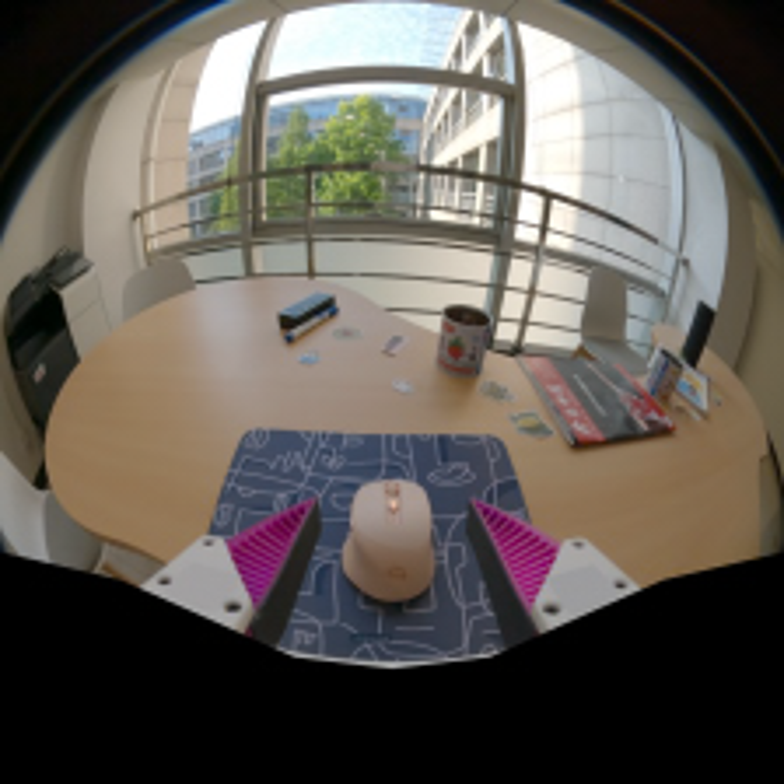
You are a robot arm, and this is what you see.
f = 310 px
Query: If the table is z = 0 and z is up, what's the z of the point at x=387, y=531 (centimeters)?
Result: approx. 4.2 cm
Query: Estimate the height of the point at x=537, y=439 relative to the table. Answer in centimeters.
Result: approx. 0.0 cm
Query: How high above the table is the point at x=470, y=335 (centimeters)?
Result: approx. 6.9 cm
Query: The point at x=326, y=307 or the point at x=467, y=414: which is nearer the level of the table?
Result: the point at x=467, y=414
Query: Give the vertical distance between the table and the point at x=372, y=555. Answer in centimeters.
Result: approx. 3.6 cm
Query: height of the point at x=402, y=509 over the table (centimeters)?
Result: approx. 4.1 cm
